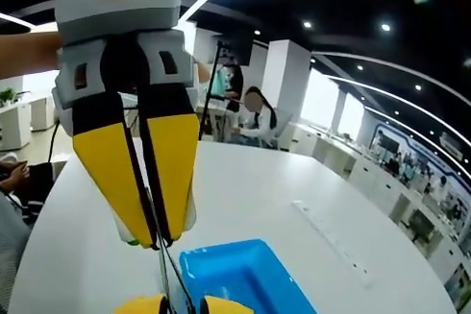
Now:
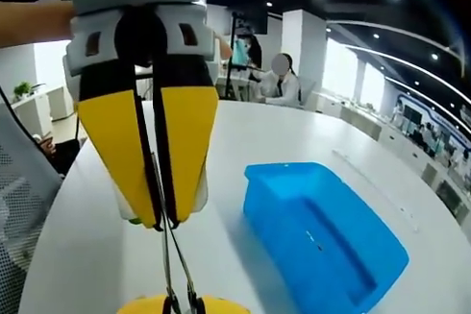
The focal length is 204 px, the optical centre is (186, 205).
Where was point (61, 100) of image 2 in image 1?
[42, 111]
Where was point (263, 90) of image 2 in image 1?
[241, 120]
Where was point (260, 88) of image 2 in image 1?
[237, 118]
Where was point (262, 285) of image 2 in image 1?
out of view
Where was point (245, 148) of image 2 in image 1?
[199, 208]
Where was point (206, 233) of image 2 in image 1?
hidden
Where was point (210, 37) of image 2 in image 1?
moved
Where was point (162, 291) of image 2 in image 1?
out of view
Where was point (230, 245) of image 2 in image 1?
out of view
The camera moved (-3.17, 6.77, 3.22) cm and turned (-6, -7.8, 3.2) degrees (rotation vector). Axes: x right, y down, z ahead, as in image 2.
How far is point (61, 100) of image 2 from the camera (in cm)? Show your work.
Match in image 1: (42, 111)
Lens distortion: too large to triangulate
Depth by eye ≈ 291.5 cm
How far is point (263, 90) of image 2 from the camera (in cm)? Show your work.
Match in image 1: (241, 120)
Lens distortion: too large to triangulate
Depth by eye ≈ 200.9 cm
